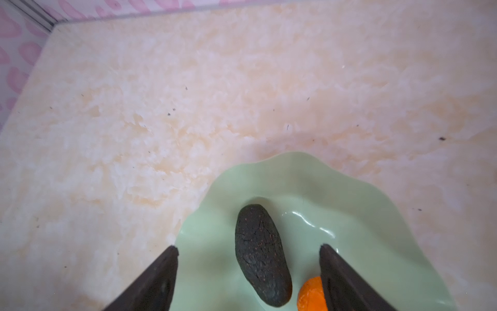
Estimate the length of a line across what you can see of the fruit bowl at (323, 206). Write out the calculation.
Real span ≈ 20.2 cm
Opposite edges: (180, 231), (409, 231)
Apparent span = 409 - 180 = 229 px
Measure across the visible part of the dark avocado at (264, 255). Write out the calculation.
Real span ≈ 4.6 cm
Opposite edges: (238, 262), (283, 250)
Apparent span = √((283 - 238)² + (262 - 250)²) = 47 px
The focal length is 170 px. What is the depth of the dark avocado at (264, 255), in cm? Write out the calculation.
Distance = focal length × real span / apparent span = 170 × 4.6 / 47 = 16.6 cm
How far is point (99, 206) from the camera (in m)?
0.286
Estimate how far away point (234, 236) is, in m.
0.207
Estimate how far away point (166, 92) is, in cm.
31.4
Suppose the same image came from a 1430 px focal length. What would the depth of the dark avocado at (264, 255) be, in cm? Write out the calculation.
Distance = focal length × real span / apparent span = 1430 × 4.6 / 47 = 140.0 cm
